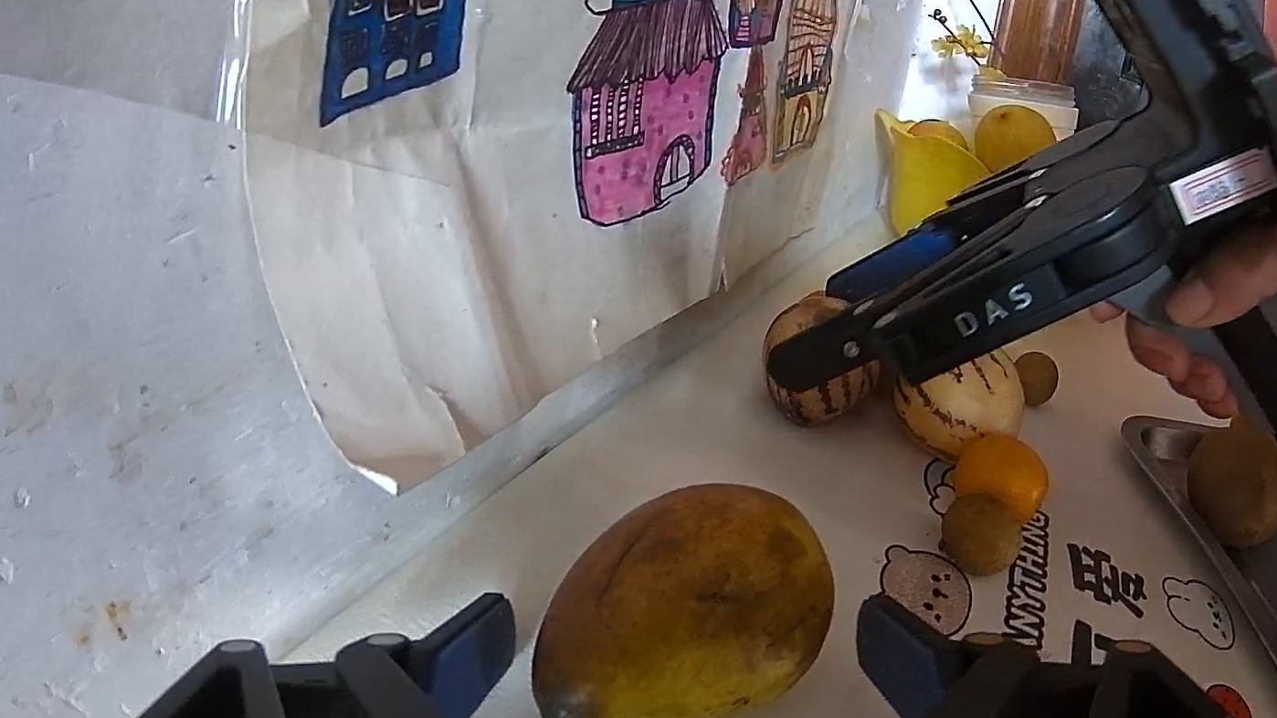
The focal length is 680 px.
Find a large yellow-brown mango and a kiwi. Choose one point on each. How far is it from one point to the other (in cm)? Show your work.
Large yellow-brown mango: pixel (680, 612), depth ~ 12.2 cm
Kiwi: pixel (1242, 484), depth ~ 22.6 cm
Offset across the image ~ 25.0 cm
Depth offset = 22.6 - 12.2 = 10.4 cm
Straight-line distance = sqrt(offset across the image**2 + depth offset**2) = sqrt(25.0**2 + 10.4**2) = 27.1 cm
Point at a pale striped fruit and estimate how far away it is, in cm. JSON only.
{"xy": [959, 402], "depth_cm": 23.9}
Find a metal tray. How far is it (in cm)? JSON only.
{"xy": [1165, 438], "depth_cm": 30.2}
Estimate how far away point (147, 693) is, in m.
0.104
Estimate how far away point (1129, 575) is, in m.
0.220
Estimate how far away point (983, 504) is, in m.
0.205
